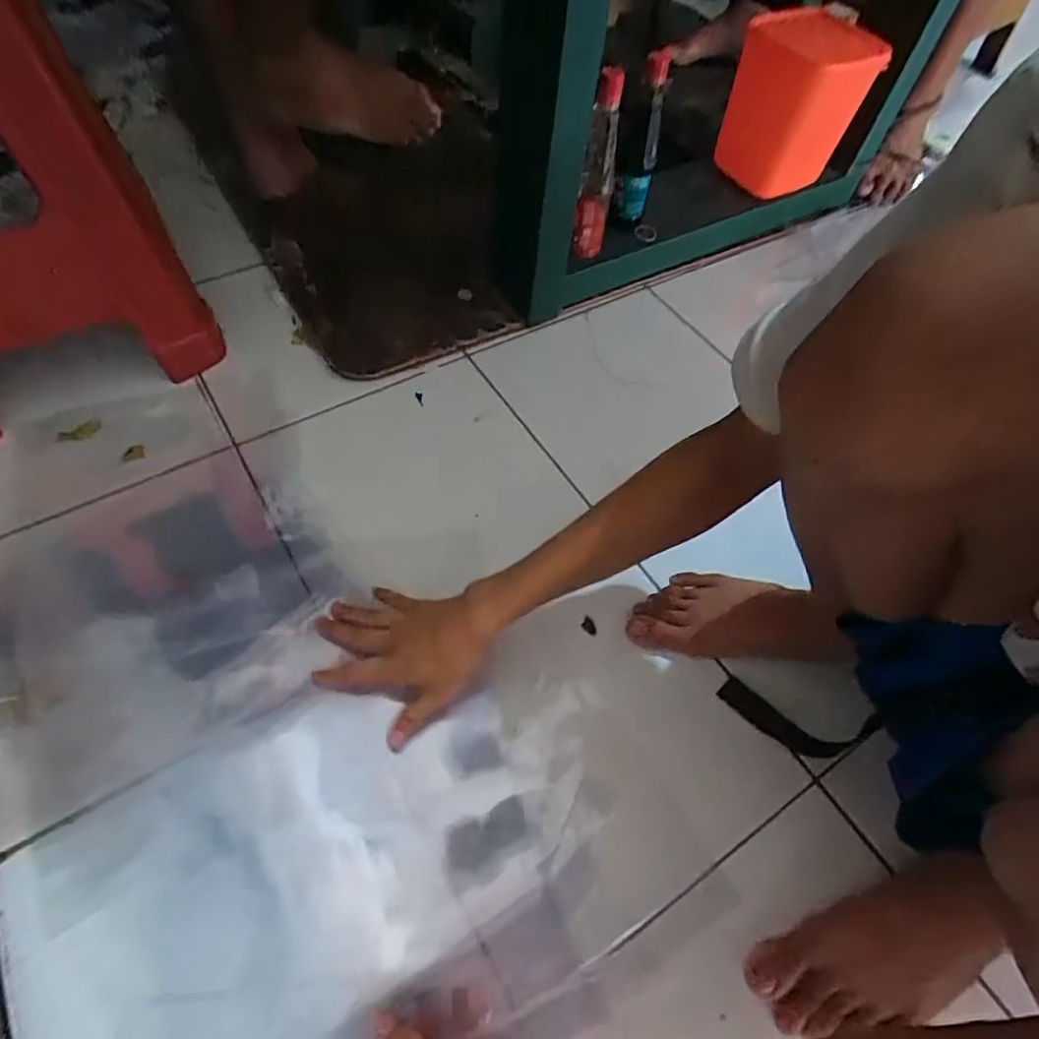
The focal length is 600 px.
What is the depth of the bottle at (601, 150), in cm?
68.0
